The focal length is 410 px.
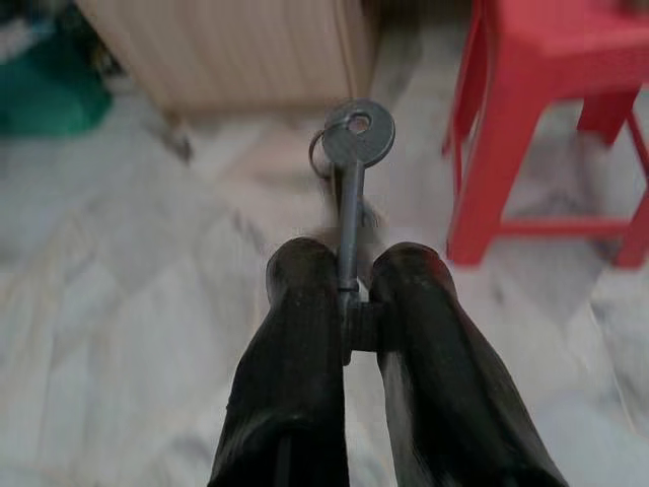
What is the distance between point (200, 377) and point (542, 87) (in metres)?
0.765

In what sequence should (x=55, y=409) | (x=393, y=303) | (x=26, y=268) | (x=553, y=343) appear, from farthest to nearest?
(x=26, y=268) → (x=55, y=409) → (x=553, y=343) → (x=393, y=303)

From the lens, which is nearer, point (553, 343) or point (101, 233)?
point (553, 343)

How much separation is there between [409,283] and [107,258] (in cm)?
110.3

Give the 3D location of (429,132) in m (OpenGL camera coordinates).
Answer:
(0.249, 0.268, -1.004)

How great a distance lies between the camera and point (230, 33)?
35.74 inches

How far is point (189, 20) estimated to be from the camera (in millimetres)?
902

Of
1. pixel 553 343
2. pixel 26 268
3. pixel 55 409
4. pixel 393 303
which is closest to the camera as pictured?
pixel 393 303

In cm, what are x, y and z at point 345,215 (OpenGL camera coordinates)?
(0.4, 0.6, -10.2)

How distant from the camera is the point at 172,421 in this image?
79.1 cm

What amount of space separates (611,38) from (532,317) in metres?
0.481

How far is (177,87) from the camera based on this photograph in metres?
1.074

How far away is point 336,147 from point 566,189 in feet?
3.011

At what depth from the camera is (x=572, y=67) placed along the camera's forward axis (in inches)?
18.12

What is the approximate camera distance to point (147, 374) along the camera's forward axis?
2.778 ft

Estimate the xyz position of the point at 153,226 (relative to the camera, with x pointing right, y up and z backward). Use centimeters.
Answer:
(-44.6, 3.8, -104.4)

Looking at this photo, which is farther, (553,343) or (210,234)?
(210,234)

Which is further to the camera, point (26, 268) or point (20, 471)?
point (26, 268)

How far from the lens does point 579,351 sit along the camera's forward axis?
2.311 feet

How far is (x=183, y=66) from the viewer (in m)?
1.009

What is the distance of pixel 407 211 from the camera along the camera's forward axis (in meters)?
0.909

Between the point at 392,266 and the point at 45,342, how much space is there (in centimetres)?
110.2

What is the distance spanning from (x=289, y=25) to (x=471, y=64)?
39.5 cm
